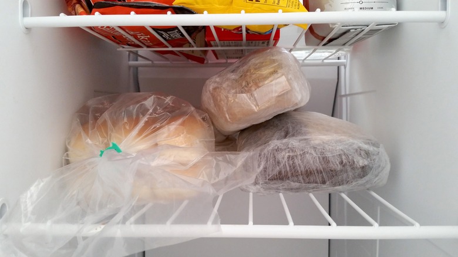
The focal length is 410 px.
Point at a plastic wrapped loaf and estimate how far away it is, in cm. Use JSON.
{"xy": [147, 137], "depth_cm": 44.1}
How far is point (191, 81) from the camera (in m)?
0.618
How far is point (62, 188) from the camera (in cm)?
39.9
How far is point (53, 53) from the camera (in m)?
0.426
